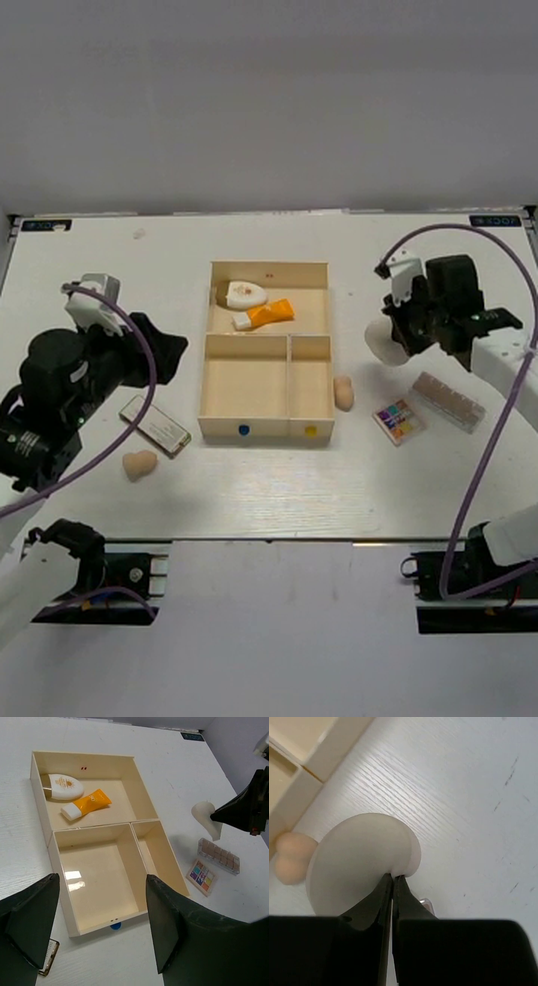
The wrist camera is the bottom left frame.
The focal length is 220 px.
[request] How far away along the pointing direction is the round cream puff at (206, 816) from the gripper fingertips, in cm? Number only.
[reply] 26.3
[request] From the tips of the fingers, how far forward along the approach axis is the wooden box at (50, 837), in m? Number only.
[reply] 0.177
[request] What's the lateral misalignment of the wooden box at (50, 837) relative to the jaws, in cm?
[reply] left 9.7
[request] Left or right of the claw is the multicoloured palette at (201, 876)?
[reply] right
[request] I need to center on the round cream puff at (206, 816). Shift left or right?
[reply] right
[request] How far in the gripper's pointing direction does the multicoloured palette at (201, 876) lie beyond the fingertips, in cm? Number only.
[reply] 21.1
